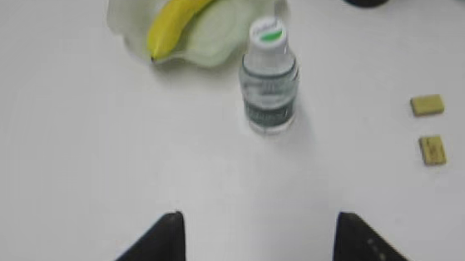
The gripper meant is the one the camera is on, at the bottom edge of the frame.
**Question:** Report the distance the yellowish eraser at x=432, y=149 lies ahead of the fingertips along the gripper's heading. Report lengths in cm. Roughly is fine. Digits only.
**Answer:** 31

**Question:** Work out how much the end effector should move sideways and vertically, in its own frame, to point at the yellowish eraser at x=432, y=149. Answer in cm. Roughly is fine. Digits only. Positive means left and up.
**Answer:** -20, -10

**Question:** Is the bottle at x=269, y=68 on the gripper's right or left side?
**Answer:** right

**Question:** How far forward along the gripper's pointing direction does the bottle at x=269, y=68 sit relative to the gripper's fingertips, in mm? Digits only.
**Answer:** 247

